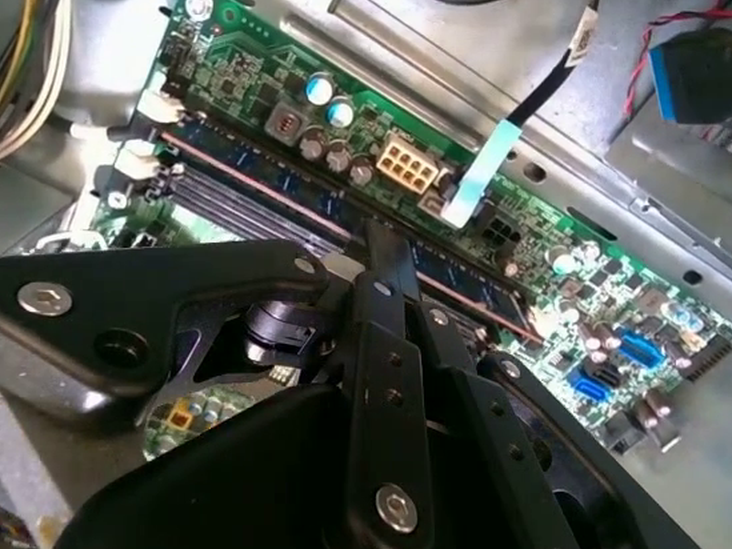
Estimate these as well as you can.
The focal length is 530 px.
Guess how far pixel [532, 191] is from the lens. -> 19.5 cm
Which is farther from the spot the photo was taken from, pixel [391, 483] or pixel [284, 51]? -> pixel [284, 51]
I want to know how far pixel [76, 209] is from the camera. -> 19.3 cm
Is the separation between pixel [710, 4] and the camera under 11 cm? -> no
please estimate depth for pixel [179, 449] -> 6.7 cm
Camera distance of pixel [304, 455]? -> 7.4 cm
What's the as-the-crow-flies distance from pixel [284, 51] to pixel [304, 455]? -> 13.1 cm
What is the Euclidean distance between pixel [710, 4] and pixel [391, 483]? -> 19.4 cm
